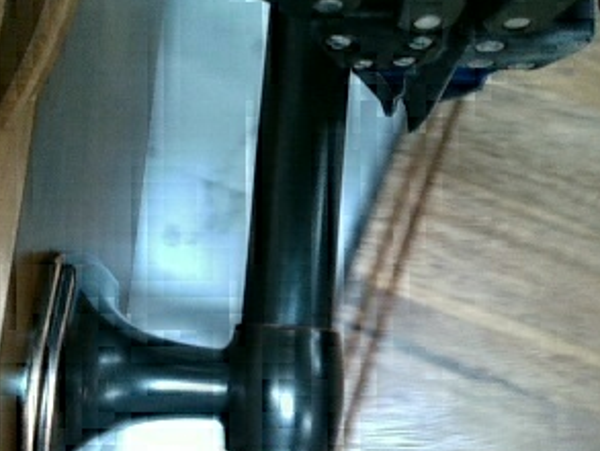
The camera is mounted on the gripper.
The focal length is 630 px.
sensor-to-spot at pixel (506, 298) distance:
21 cm
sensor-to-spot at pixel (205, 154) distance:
23 cm
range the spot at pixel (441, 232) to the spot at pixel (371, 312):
4 cm
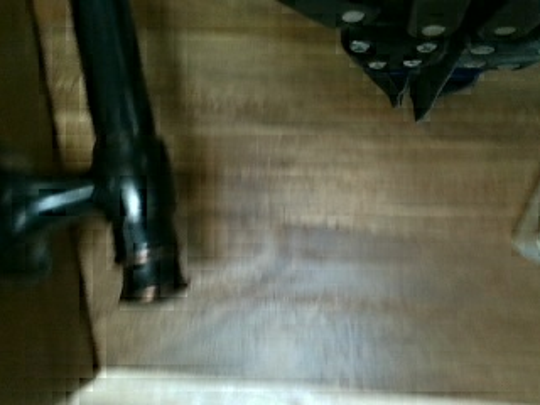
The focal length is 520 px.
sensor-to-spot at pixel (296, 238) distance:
25 cm
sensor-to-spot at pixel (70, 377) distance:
23 cm
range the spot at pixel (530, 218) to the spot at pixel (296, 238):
11 cm
